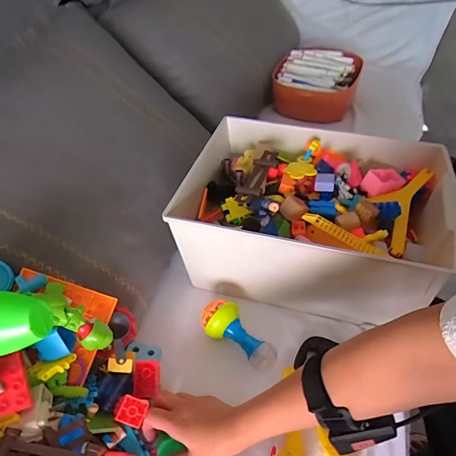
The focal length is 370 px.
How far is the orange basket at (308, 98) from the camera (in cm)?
105.9
